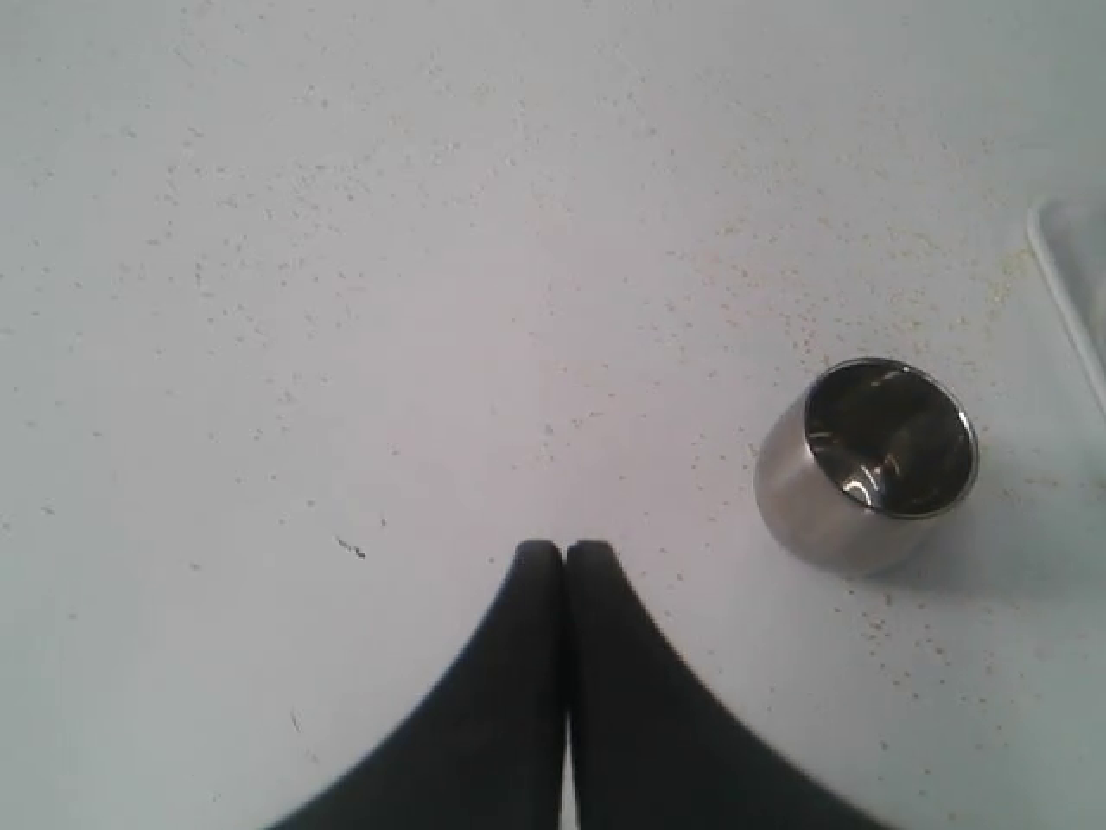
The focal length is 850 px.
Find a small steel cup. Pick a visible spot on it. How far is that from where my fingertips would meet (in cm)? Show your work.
Where the fingertips would meet: at (562, 603), depth ≈ 12.0 cm
Small steel cup: at (870, 459), depth ≈ 37.7 cm
Ahead = object depth - fingertip depth = 37.7 - 12.0 = 25.7 cm
Right of the fingertips ≈ 13.9 cm
Down from the fingertips ≈ 0.5 cm
Straight-line distance = √(ahead² + right² + down²) = √(25.7² + 13.9² + 0.5²) = 29.2 cm
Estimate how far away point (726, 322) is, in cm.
43.0
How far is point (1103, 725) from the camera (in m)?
0.346
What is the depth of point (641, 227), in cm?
45.7
